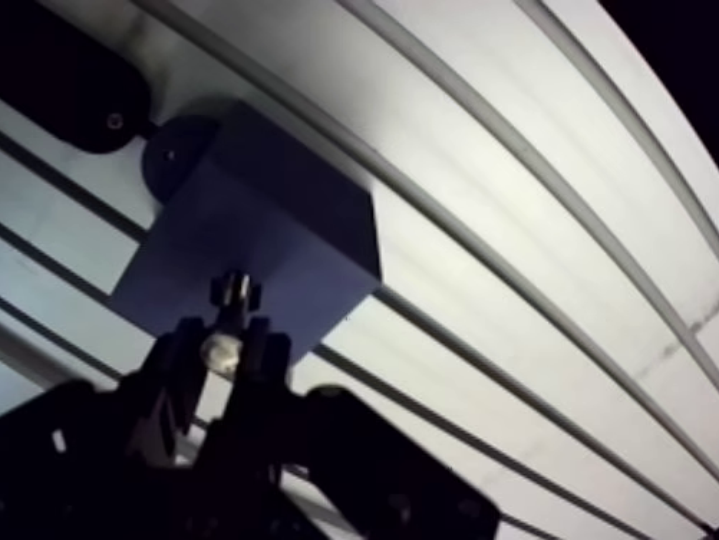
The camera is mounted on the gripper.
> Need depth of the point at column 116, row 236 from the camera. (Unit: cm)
25.7 centimeters
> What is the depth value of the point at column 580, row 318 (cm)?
29.3 centimeters
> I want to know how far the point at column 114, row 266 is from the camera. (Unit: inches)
10.5 inches
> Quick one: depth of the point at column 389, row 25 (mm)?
215 millimeters
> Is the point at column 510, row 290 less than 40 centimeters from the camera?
Yep
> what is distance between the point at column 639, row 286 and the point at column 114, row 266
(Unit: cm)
29.0 centimeters
